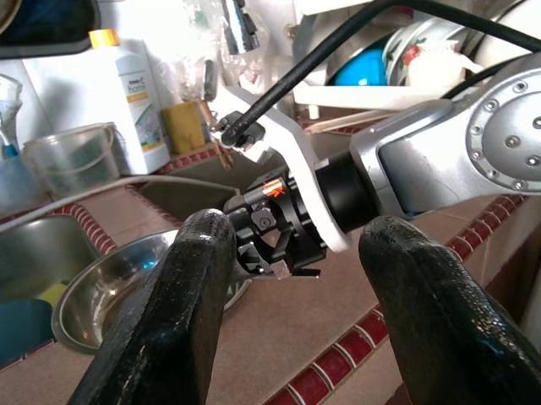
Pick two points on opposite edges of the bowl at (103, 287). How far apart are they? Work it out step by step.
Physical size ≈ 9.9 cm
Opposite edges: (65, 343), (136, 240)
Size in pixels = √((136 − 65)² + (343 − 240)²) = 125 px
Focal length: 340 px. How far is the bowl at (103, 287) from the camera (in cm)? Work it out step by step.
Distance from the camera = focal length × physical size ÷ size in pixels = 340 × 9.9 ÷ 125 = 26.9 cm
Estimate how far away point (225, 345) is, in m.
0.22
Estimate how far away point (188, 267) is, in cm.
6.8
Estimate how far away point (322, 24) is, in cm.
78.2
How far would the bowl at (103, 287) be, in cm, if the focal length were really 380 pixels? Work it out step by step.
Distance from the camera = focal length × physical size ÷ size in pixels = 380 × 9.9 ÷ 125 = 30.1 cm
